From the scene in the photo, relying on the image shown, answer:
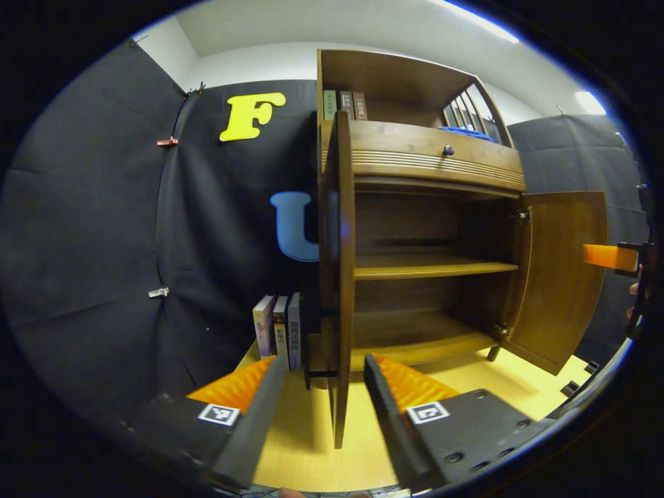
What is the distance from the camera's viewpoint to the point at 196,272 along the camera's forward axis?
81.2 centimetres

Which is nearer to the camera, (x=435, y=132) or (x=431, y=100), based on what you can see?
(x=435, y=132)

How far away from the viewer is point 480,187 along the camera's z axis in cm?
44.4

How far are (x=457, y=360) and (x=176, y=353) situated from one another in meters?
1.156

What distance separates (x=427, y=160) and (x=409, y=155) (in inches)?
1.84

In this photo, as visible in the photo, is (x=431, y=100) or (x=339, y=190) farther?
(x=431, y=100)

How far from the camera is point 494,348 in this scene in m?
0.530

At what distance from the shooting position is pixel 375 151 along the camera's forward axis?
431 mm

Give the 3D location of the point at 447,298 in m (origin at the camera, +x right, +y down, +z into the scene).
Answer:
(0.505, 0.241, 0.851)

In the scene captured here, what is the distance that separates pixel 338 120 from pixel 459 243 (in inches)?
33.64

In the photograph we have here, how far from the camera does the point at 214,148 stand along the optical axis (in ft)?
2.517

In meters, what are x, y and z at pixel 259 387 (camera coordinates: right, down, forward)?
(-0.036, 0.081, 0.088)

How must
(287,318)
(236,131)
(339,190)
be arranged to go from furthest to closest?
(236,131), (287,318), (339,190)

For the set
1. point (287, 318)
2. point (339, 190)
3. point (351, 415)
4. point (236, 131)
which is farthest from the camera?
point (236, 131)

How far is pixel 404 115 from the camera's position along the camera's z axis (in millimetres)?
783

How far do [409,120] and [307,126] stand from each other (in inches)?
17.92

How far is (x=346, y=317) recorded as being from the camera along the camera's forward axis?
0.175 metres

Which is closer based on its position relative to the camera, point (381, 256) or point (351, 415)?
point (351, 415)

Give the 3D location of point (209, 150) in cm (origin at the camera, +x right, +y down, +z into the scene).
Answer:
(-52.0, -49.0, 76.3)

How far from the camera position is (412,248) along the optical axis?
2.711 ft

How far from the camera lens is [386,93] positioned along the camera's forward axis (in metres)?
0.705

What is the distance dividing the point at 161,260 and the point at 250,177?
536 millimetres

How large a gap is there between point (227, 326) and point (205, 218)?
22.01 inches
